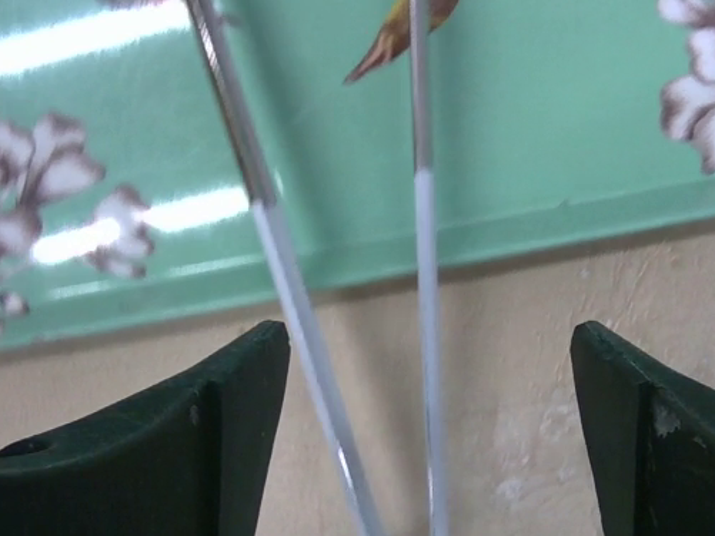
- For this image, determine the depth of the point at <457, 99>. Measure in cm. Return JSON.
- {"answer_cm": 20.0}
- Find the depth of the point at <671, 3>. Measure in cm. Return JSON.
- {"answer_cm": 19.0}
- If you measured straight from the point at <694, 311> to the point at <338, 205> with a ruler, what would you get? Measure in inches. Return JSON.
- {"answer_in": 5.1}
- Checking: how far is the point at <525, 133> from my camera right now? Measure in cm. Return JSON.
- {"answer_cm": 19.9}
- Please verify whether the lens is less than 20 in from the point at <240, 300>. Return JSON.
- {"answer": true}
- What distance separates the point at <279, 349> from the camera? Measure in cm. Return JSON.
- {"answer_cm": 14.6}
